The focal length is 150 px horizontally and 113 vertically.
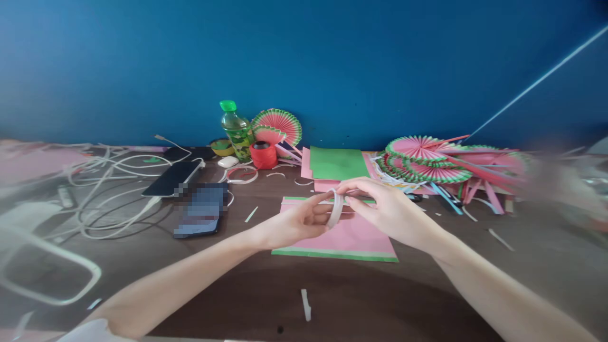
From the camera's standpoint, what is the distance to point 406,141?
41.5 centimetres

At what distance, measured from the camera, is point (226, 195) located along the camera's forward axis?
0.357 meters

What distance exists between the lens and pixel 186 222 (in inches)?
11.58

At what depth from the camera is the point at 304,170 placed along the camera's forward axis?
15.23 inches

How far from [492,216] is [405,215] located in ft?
1.151

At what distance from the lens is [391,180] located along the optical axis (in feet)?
1.298

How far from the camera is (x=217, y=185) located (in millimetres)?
375

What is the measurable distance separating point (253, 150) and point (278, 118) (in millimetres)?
129

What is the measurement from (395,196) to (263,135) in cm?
35.0

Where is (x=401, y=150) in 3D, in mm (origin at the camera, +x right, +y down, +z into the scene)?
(265, -77, 392)

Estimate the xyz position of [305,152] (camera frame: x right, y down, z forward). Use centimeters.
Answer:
(1.9, -7.6, 43.6)

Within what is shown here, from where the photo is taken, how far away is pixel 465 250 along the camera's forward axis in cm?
14.5

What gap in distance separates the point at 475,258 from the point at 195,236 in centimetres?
38.8

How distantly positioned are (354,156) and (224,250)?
43.2 centimetres

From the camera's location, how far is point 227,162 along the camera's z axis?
1.436 feet

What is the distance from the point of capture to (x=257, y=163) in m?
0.410

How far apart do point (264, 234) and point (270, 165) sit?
278 mm

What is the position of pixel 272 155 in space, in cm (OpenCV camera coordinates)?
(-7.0, -6.1, 40.5)
